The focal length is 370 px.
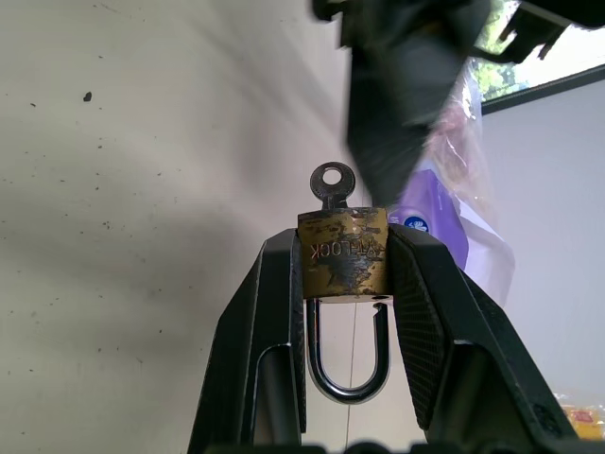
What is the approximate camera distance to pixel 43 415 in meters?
0.104

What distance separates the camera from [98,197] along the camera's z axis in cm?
13.1

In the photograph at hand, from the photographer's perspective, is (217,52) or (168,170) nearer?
(168,170)

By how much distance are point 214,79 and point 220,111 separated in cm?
1.8

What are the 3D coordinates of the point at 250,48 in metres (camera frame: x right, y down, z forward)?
(-0.029, -0.112, 0.234)

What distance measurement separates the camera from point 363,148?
0.365 ft

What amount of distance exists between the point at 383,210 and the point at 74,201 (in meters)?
0.101

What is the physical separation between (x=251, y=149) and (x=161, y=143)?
6.2cm

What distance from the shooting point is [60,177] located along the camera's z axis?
12.2 cm

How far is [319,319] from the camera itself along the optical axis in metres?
0.096

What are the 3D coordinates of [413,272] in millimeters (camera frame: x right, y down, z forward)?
(23, 9, 75)

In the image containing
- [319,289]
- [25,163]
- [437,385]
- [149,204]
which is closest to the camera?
[437,385]

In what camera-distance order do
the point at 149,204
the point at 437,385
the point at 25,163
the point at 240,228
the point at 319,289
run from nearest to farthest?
1. the point at 437,385
2. the point at 319,289
3. the point at 25,163
4. the point at 149,204
5. the point at 240,228

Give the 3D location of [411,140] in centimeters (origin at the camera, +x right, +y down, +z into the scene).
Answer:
(3.3, -2.5, 10.8)

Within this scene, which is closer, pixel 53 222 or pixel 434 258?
pixel 434 258

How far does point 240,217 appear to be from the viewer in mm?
190

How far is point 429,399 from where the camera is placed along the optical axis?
0.067 meters

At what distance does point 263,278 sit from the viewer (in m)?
0.076

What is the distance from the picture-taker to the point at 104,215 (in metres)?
0.132

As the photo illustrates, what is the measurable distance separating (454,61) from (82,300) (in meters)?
0.132

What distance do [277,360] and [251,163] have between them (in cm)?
15.9

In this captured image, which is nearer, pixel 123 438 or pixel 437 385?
pixel 437 385

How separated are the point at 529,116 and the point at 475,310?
970 mm
